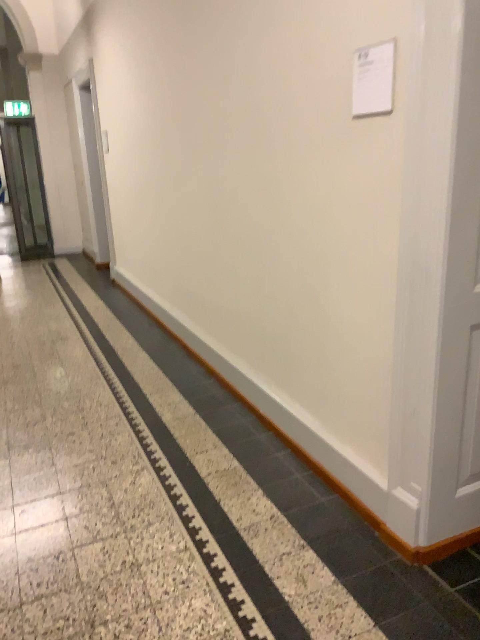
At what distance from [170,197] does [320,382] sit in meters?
2.27

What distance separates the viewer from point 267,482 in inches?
94.1

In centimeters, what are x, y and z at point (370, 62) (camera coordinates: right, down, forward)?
(43, -83, 175)

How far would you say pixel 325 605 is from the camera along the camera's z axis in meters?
1.69

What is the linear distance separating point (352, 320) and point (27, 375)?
2.53 meters

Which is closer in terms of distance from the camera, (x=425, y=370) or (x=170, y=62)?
(x=425, y=370)

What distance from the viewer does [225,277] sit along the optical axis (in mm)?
3266

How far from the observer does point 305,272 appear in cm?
237

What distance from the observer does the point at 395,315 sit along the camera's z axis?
1.75 metres

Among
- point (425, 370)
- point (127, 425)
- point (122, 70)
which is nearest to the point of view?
point (425, 370)

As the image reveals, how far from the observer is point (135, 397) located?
3.29 metres

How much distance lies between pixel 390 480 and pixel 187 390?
1687 mm

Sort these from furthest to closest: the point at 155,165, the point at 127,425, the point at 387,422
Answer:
the point at 155,165, the point at 127,425, the point at 387,422

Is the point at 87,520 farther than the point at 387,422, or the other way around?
the point at 87,520

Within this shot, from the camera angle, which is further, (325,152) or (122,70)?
(122,70)

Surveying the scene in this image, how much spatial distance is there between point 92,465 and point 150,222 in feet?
8.55

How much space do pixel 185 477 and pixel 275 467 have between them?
16.7 inches

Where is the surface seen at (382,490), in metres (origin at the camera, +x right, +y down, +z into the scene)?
(0.54, 0.67, 2.00)

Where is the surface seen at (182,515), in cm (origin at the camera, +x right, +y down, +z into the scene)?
(-23, 83, 218)

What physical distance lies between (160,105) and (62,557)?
3186 mm

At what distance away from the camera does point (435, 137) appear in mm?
1527

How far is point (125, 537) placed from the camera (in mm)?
2076

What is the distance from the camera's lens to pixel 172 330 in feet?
14.7
